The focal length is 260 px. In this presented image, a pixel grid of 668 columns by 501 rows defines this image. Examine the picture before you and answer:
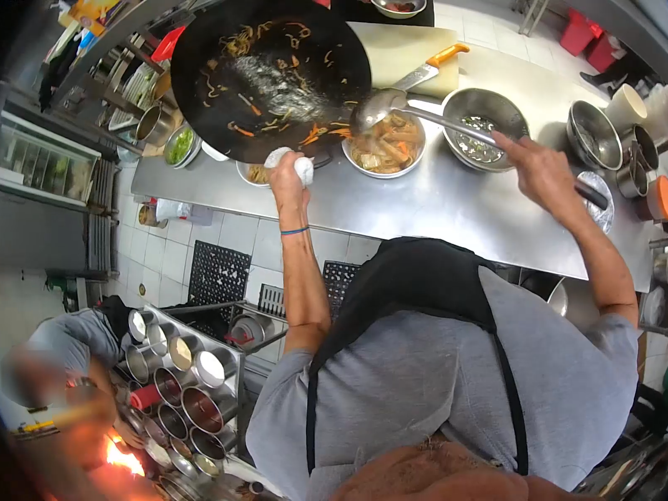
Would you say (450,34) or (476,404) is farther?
(450,34)

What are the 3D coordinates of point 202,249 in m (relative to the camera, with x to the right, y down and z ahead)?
(-0.921, -0.003, 1.631)

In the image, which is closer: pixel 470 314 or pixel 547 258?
pixel 470 314

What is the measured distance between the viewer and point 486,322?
223mm

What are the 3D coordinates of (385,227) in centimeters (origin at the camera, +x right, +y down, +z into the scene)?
(12.2, -5.4, 60.0)

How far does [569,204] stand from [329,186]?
531 millimetres

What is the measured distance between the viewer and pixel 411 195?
0.59m

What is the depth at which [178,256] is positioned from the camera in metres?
1.66

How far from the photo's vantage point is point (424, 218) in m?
0.57

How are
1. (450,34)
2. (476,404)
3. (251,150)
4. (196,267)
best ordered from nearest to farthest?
(476,404)
(251,150)
(450,34)
(196,267)

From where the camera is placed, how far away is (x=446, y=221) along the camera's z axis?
22.01 inches

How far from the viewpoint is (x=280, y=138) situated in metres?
0.49

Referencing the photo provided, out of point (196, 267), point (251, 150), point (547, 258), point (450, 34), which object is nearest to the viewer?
point (251, 150)

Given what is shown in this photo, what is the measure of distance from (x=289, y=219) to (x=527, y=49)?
93.63 inches

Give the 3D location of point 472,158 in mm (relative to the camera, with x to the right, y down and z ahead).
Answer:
(325, -217, 518)

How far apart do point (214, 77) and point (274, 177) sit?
0.29 m

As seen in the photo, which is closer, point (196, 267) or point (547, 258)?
point (547, 258)

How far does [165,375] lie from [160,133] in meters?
0.88

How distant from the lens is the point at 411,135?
0.52 meters

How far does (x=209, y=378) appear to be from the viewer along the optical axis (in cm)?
63.1

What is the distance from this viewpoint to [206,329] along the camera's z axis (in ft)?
4.92

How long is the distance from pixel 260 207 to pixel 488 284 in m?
0.69

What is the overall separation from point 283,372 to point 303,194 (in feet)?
0.98
